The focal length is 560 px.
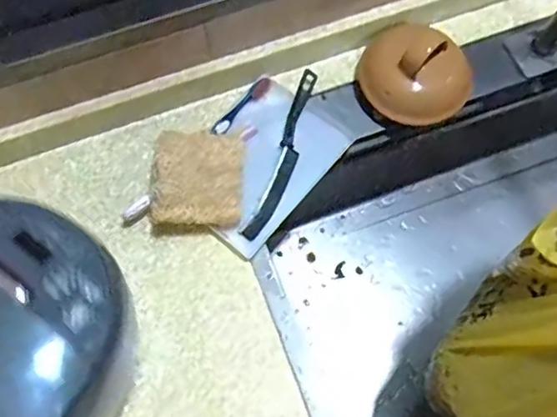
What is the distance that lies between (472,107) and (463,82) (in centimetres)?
6.9

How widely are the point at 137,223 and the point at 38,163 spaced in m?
0.14

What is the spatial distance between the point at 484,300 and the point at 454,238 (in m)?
0.29

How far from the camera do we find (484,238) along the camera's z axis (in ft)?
2.73

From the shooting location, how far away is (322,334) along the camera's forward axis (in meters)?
0.78

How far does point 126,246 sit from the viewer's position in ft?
2.02

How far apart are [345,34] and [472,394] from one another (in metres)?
0.43

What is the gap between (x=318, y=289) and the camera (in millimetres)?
806

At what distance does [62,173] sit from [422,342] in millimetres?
529

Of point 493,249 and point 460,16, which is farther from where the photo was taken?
point 493,249

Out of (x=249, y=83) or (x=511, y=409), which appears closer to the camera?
(x=511, y=409)

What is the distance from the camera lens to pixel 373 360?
2.562 feet

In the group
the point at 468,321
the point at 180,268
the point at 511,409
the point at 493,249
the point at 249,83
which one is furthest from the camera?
the point at 493,249

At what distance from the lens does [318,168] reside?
0.66 meters

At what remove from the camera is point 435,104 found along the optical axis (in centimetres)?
66.7

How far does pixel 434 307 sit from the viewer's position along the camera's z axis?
0.80 meters

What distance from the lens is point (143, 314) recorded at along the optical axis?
23.09 inches

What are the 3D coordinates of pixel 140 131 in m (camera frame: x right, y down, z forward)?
(-0.164, -0.092, 0.662)

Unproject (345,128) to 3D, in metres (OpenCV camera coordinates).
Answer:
(0.081, -0.096, 0.674)

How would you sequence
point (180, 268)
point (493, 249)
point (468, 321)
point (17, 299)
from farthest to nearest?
point (493, 249), point (180, 268), point (468, 321), point (17, 299)

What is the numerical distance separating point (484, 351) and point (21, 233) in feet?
1.29

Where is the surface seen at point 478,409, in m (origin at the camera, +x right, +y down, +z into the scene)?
(0.177, 0.178, 0.493)

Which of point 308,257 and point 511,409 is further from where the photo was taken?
point 308,257
